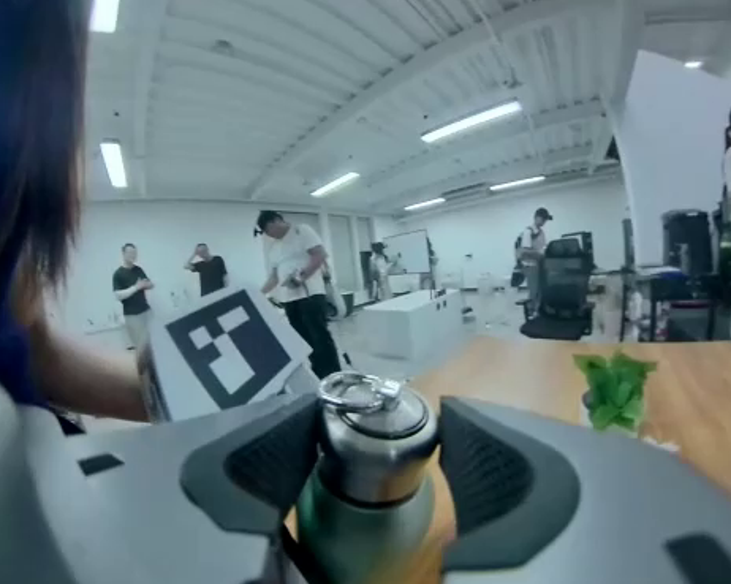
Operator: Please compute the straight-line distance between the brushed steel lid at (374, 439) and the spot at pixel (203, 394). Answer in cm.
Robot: Roughly 7.6 cm in a straight line.
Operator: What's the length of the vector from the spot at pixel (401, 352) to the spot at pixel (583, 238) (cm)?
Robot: It comes to 254.7 cm.
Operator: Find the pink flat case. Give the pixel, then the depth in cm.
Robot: I can't tell, because I don't see any pink flat case.
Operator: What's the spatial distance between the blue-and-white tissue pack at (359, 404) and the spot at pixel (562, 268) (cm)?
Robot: I'd need a view that shows the blue-and-white tissue pack, and this one doesn't.
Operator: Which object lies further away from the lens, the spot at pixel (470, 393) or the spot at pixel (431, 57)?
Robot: The farther one is the spot at pixel (431, 57).
